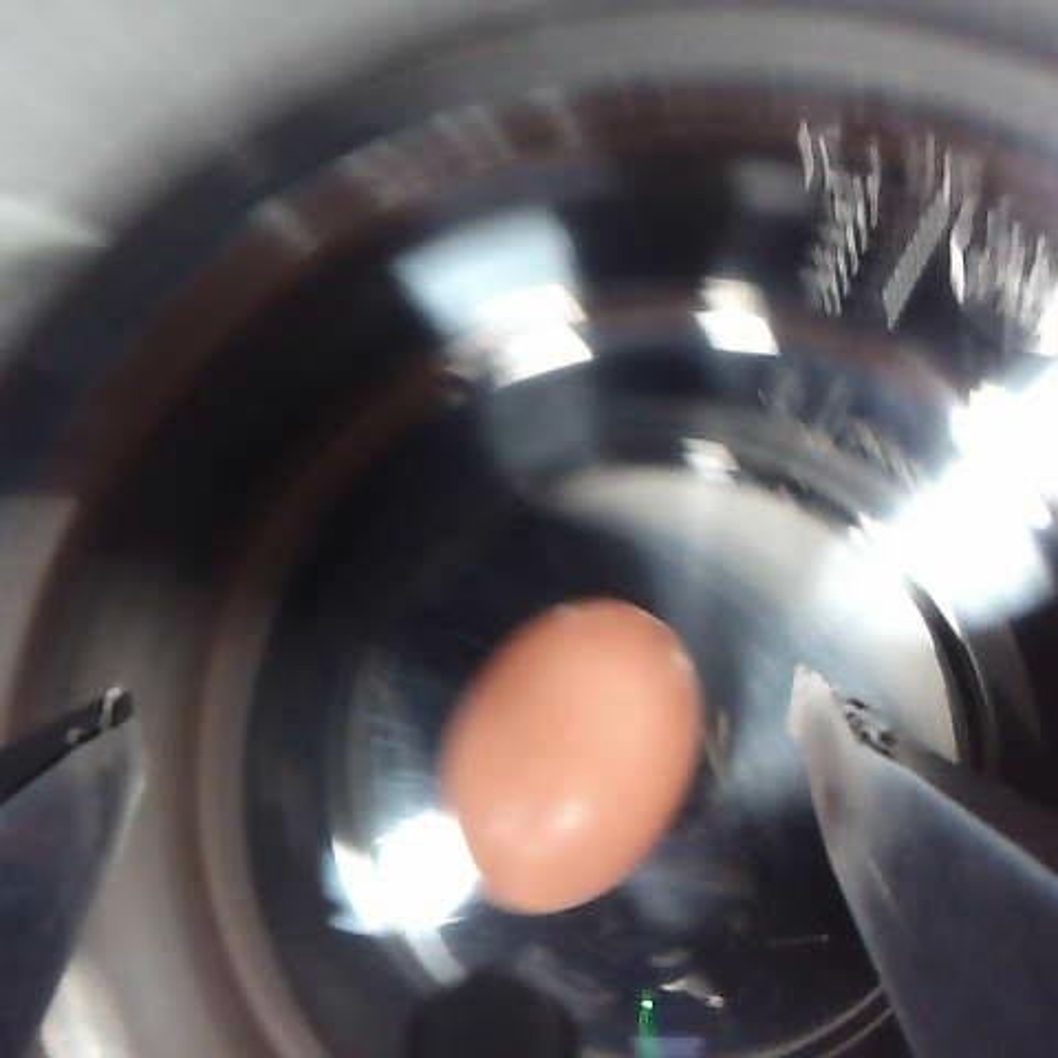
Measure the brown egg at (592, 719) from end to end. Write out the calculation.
Actual span ≈ 5.7 cm
Endpoints: (483, 884), (658, 621)
Apparent span = √((658 - 483)² + (884 - 621)²) = 316 px
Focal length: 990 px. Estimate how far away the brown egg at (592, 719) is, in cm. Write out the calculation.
Distance = focal length · actual span / apparent span = 990 · 5.7 / 316 = 17.9 cm
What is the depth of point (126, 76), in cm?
34.0
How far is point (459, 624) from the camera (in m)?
0.235
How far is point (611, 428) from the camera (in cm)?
23.4
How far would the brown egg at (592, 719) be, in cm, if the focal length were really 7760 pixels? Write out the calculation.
Distance = focal length · actual span / apparent span = 7760 · 5.7 / 316 = 140.0 cm
